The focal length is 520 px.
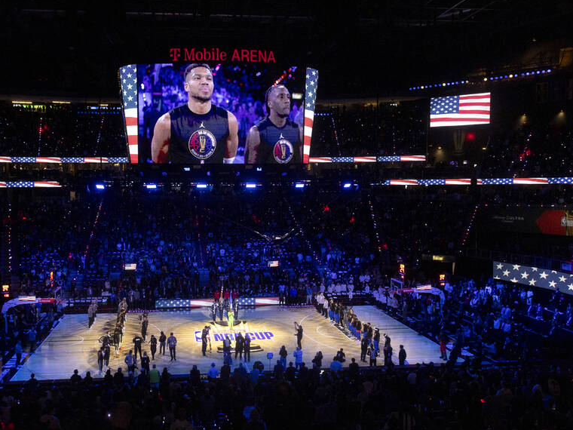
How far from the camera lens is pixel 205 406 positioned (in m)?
9.88

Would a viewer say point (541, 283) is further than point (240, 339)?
Yes

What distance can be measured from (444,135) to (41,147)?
30584mm

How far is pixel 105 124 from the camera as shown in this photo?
39.8 metres

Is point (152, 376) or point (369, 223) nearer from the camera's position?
point (152, 376)

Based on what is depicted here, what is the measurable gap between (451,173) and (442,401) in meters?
29.7

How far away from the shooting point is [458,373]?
518 inches

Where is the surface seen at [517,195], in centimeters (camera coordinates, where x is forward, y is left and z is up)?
(3562, -1467, 118)

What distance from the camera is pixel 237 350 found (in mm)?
19214

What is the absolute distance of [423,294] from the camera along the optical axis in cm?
2783

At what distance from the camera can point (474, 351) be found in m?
20.3

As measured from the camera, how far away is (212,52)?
830 inches

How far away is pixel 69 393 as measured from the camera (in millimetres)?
10270

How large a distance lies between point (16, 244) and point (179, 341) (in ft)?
49.2

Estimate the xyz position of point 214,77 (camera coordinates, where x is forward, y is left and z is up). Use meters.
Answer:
(22.53, 3.14, 5.93)

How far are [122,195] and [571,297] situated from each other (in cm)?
2668

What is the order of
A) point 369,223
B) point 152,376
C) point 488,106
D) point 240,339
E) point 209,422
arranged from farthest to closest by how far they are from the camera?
1. point 369,223
2. point 488,106
3. point 240,339
4. point 152,376
5. point 209,422

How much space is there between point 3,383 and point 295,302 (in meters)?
17.6

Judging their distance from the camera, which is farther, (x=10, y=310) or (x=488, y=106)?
(x=488, y=106)

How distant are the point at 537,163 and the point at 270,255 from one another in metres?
17.7

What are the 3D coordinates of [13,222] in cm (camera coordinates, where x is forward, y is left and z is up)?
(3209, 1774, -48)

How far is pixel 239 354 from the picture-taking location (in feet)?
64.0

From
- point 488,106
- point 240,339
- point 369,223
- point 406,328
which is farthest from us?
point 369,223
